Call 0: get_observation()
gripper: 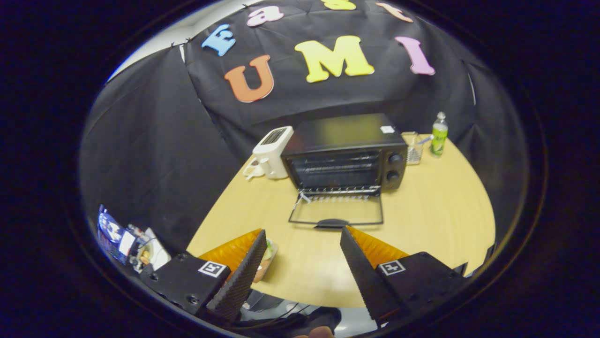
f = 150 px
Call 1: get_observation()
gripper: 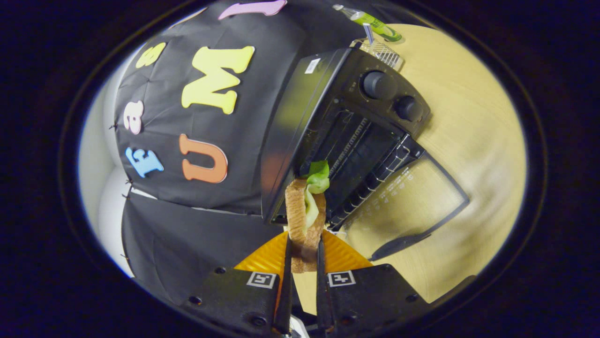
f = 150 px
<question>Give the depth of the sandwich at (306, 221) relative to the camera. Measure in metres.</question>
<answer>Maybe 0.118 meters.</answer>
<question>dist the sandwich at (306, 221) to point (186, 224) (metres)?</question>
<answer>Roughly 1.031 meters.</answer>
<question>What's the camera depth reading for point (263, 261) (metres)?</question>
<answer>Point (263, 261) sits about 0.080 meters away.</answer>
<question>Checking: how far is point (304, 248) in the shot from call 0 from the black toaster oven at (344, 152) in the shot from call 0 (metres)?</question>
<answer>0.310 meters</answer>
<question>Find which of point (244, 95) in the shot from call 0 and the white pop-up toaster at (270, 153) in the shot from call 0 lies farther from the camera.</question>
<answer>Probably point (244, 95) in the shot from call 0.</answer>
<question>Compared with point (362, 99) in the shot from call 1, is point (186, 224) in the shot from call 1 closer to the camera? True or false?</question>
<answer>false</answer>
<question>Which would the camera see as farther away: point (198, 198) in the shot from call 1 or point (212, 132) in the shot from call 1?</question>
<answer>Point (198, 198) in the shot from call 1, I'd say.</answer>
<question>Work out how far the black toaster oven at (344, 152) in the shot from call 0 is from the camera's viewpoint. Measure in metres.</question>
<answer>I'd say 0.359 meters.</answer>
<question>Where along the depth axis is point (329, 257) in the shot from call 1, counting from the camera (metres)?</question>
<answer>It's about 0.087 meters away.</answer>
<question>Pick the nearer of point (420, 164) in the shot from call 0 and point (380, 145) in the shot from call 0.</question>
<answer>Point (380, 145) in the shot from call 0 is the nearer one.</answer>
